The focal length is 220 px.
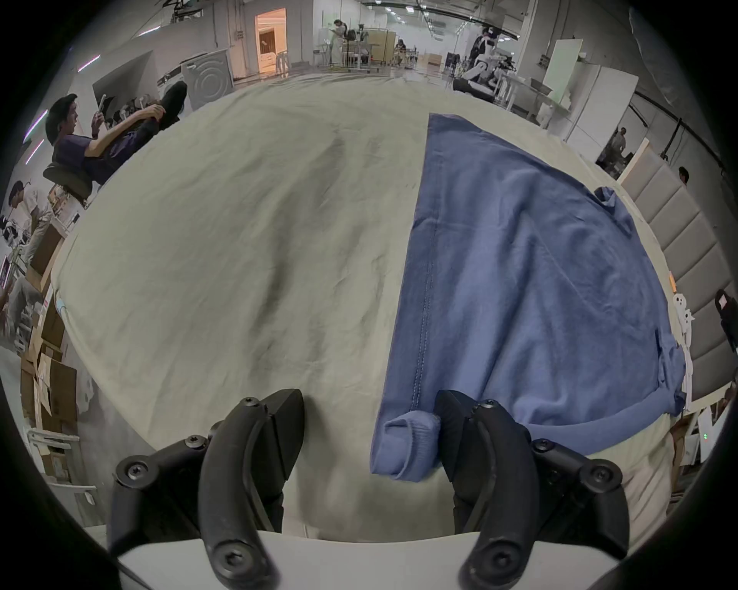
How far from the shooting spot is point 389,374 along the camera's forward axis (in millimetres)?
118

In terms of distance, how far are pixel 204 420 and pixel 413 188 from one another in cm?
25.2

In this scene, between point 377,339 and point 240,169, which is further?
point 240,169

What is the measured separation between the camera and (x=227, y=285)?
0.436 ft

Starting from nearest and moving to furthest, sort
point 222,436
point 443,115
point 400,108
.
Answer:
point 222,436, point 443,115, point 400,108

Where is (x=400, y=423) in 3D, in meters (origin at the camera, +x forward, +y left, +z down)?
(0.107, -0.017, 0.070)

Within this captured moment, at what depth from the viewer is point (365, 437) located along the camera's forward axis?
0.338 ft

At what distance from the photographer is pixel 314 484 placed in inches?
3.56

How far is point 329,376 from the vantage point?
0.384 feet

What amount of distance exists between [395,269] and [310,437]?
0.119 meters

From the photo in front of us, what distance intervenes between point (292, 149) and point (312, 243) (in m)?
0.164

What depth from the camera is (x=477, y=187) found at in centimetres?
20.2

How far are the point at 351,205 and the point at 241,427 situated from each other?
173 millimetres

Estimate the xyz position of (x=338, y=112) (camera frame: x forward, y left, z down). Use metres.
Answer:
(0.291, 0.053, -0.319)

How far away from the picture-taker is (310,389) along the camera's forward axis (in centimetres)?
11.3

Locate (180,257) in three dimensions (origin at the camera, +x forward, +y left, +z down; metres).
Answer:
(0.141, 0.162, -0.034)

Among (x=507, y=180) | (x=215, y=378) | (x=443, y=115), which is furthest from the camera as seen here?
(x=443, y=115)

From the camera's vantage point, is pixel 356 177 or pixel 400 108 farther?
pixel 400 108

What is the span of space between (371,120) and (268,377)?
374 mm

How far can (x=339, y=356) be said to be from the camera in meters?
0.121

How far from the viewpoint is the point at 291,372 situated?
0.381 feet

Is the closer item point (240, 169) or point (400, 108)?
point (240, 169)

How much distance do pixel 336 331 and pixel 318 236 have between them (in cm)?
7.6
